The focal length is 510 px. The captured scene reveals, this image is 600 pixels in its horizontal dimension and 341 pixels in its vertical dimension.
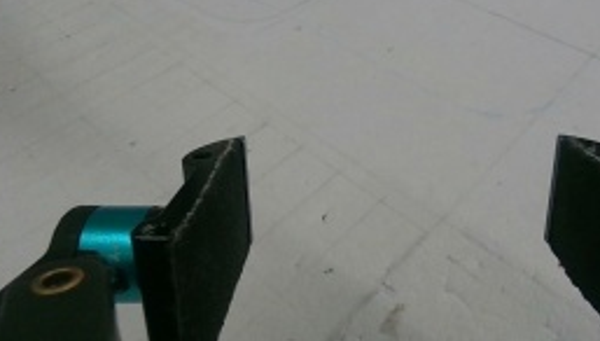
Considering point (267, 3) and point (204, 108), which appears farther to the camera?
point (267, 3)

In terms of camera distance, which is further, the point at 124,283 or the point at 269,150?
the point at 269,150

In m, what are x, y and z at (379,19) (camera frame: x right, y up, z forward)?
(0.040, 0.075, 0.248)

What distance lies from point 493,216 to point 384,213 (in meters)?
0.037

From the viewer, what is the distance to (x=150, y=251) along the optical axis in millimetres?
70

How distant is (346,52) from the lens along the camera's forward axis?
23.1 centimetres

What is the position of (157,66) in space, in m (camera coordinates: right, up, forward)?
(-0.063, 0.047, 0.233)

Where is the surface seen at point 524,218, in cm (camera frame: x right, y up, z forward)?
(7.5, -1.6, 16.4)

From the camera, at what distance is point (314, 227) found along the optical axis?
0.553ft

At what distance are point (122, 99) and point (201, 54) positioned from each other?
41 mm

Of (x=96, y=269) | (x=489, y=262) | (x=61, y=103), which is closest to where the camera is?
(x=96, y=269)

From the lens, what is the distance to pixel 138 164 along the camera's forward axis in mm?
193

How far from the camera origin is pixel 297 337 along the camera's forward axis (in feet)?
0.473

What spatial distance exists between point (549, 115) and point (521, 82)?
0.022m

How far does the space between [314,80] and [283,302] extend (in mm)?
103

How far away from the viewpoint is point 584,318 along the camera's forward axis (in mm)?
140

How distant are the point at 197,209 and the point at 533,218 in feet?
0.420

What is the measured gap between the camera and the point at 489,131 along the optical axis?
0.192 meters

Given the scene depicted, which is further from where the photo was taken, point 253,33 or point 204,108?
point 253,33

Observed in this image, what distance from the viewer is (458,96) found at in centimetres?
20.6

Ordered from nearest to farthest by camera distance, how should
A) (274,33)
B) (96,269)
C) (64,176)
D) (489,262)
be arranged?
(96,269) < (489,262) < (64,176) < (274,33)

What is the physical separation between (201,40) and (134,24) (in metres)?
0.039

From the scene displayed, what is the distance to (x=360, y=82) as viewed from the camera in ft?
0.710
